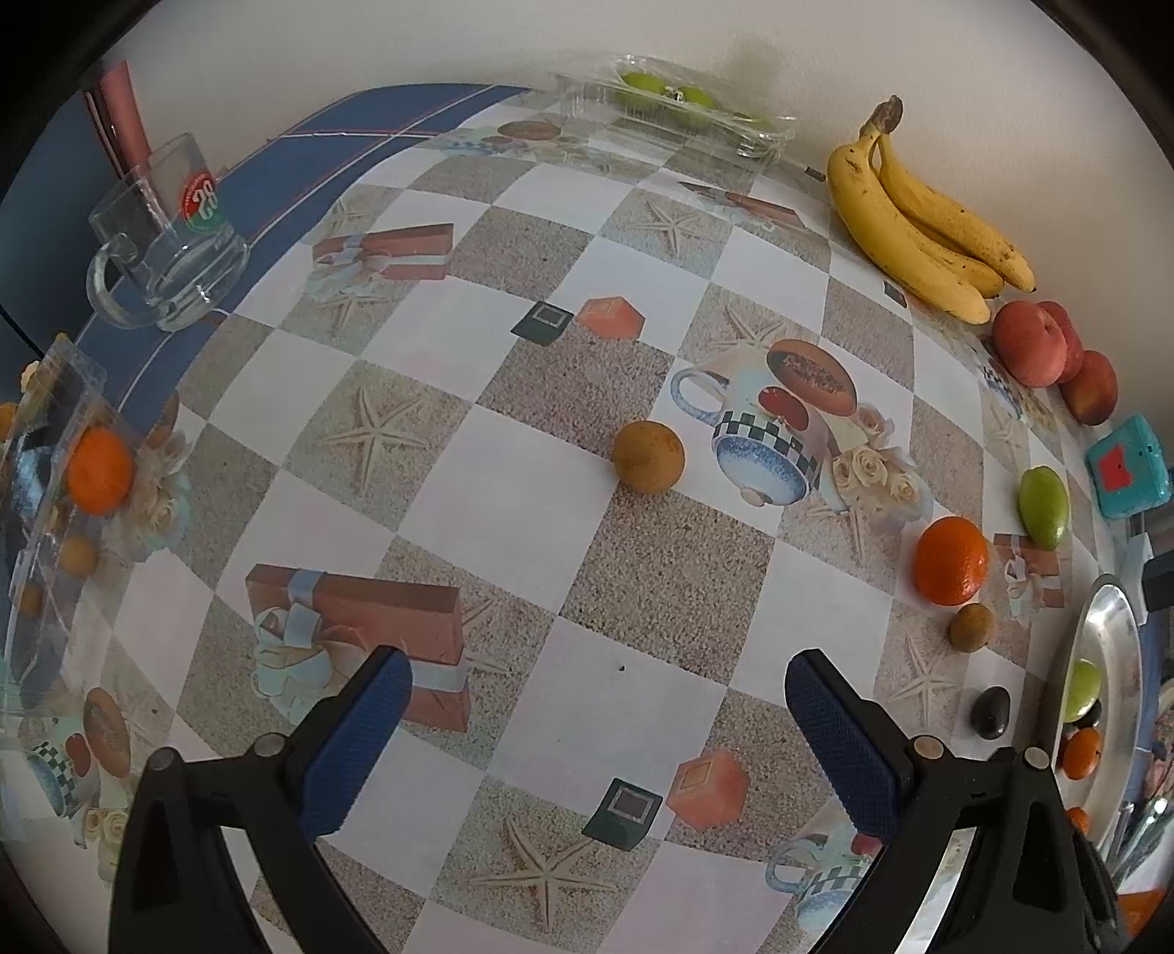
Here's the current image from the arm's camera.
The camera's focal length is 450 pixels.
Could a parallel gripper set to 50 mm close around the small brown fruit near 646,452? True or false?
=> true
What's the z-distance of the small brown fruit near 646,452 from the camera (millimeters)?
=> approximately 154 mm
